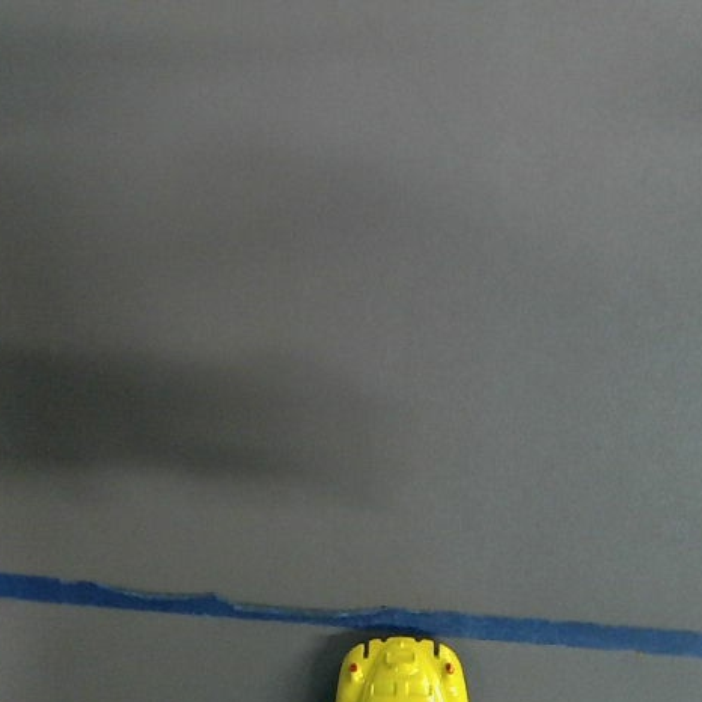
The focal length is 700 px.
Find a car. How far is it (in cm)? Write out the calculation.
Pixel: (398, 678)
Edges: (339, 679), (464, 679)
Size in pixels = 464 - 339 = 125 px
True size ≈ 4.3 cm
Distance = focal length * true size / size in pixels = 700 * 4.3 / 125 = 24.1 cm
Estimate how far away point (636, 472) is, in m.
0.248
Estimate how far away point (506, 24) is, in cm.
23.6
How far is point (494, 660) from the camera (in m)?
0.256
